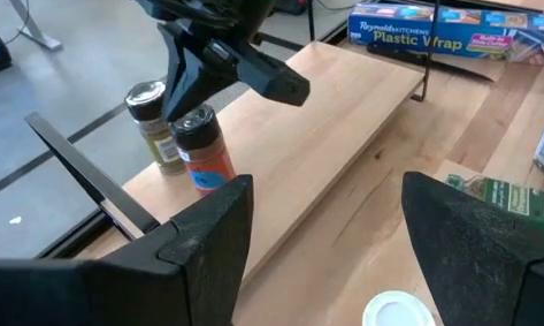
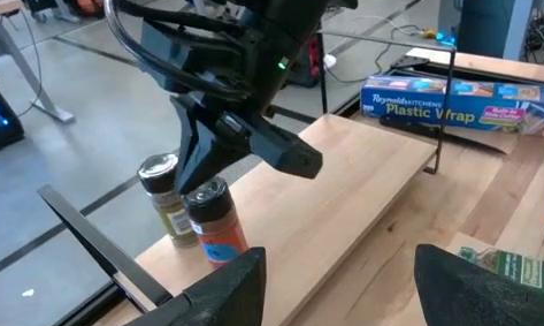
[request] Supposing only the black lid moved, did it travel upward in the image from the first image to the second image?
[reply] no
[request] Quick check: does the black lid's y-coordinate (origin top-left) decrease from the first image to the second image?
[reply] no
